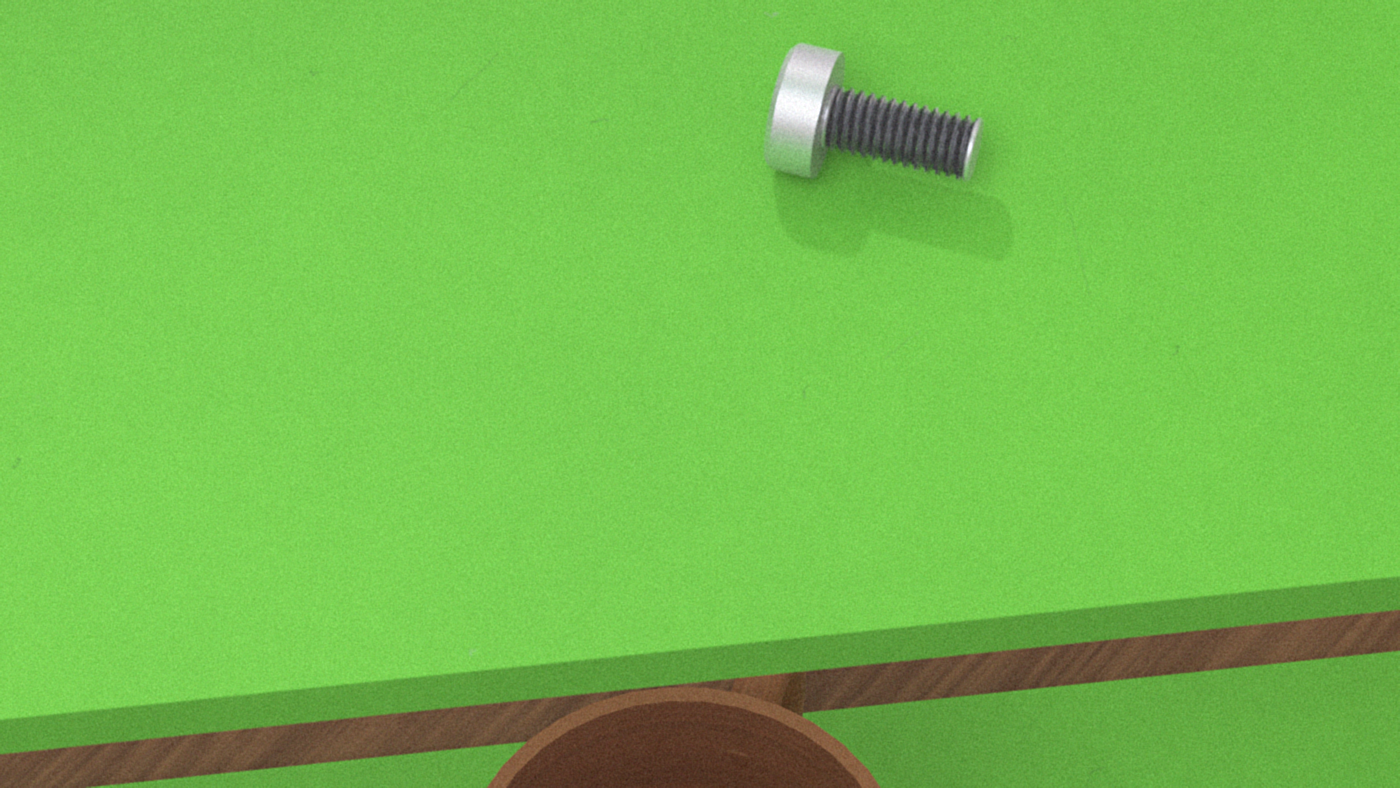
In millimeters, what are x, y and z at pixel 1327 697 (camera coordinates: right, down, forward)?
(133, 64, 894)

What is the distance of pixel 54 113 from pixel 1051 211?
149 mm

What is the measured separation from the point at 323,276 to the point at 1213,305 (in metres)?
0.129

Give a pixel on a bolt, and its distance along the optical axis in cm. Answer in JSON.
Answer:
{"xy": [858, 122], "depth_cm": 61.4}

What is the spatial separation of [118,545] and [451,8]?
0.355 ft

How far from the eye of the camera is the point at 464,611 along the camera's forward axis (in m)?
0.576

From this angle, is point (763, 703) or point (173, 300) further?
point (763, 703)

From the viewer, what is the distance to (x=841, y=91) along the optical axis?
0.616 meters

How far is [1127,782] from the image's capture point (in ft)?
2.890

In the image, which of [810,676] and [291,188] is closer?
[291,188]

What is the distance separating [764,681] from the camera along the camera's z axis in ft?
2.595

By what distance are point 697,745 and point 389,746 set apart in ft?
0.415

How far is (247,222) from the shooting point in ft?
2.022

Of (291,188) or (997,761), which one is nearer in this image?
(291,188)

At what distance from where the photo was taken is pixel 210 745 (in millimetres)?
893

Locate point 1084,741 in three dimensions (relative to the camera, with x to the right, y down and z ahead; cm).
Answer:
(8.1, 7.3, 88.7)

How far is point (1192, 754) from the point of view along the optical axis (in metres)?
0.885

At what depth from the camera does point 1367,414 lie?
0.599 metres
